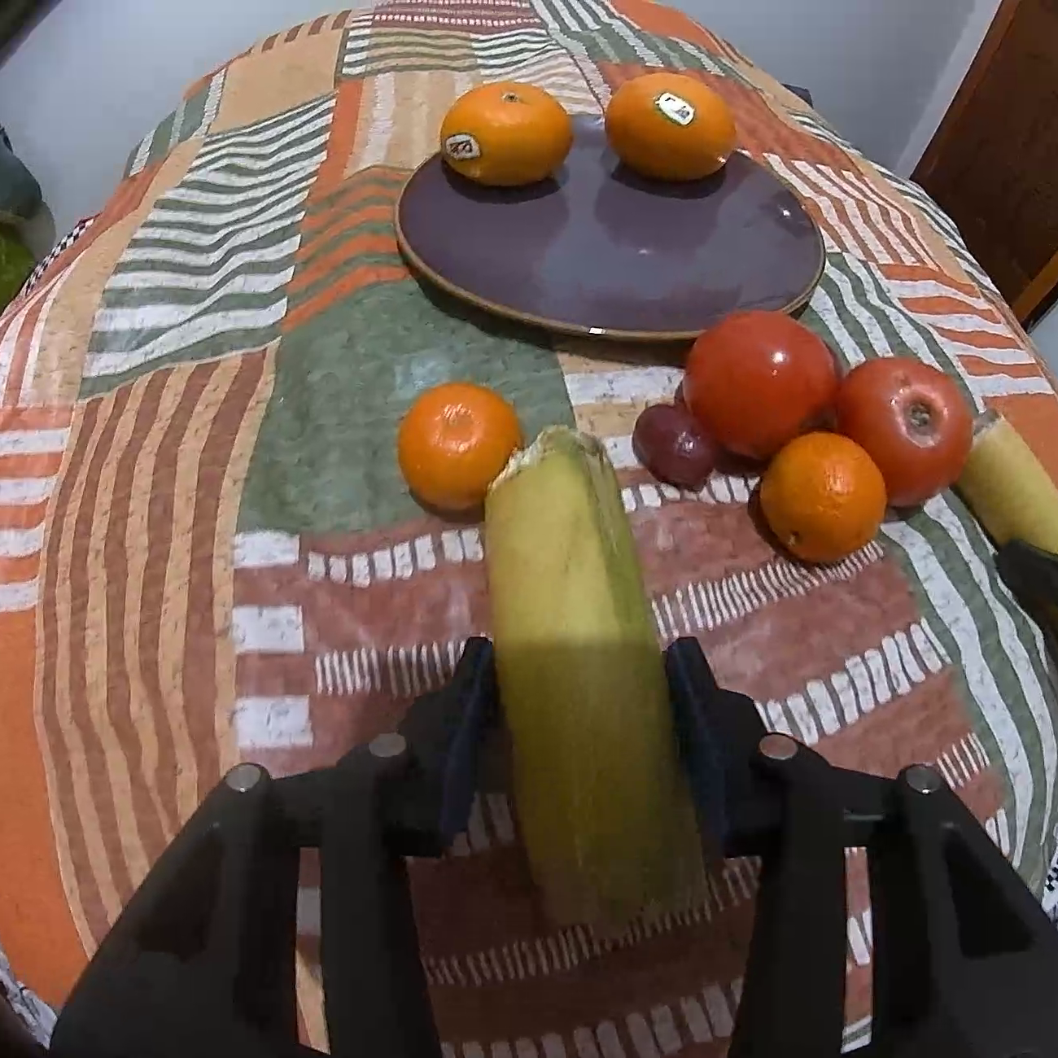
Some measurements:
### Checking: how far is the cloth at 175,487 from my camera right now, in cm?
Approx. 12.4 cm.

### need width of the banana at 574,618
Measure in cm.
Approx. 3.5 cm.

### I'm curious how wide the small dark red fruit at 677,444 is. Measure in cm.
Approx. 2.8 cm.

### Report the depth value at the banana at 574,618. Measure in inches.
Approx. 3.8 in.

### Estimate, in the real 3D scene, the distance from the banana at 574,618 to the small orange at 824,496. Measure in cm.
Approx. 7.4 cm.

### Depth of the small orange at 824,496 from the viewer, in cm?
Approx. 12.2 cm.

